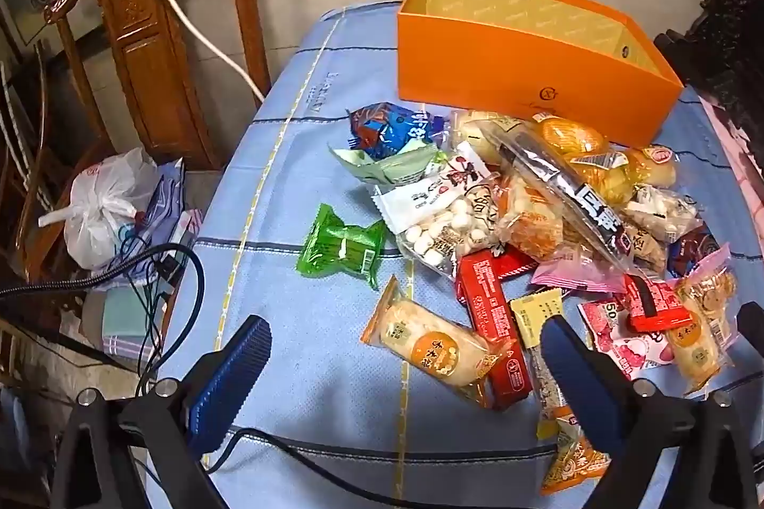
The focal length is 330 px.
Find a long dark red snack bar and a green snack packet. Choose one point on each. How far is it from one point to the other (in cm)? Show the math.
Long dark red snack bar: at (478, 276), depth ≈ 23.2 cm
Green snack packet: at (333, 245), depth ≈ 25.6 cm
Gap across the image ≈ 11.2 cm
Depth gap = 25.6 - 23.2 = 2.4 cm
Total distance = sqrt(gap across the image^2 + depth gap^2) = sqrt(11.2^2 + 2.4^2) = 11.5 cm
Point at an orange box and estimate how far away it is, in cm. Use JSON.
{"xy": [481, 41], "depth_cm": 28.5}
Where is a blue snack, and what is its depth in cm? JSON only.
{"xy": [383, 127], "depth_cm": 28.5}
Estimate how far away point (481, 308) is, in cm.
22.5
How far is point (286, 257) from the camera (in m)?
0.276
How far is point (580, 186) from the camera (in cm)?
21.1
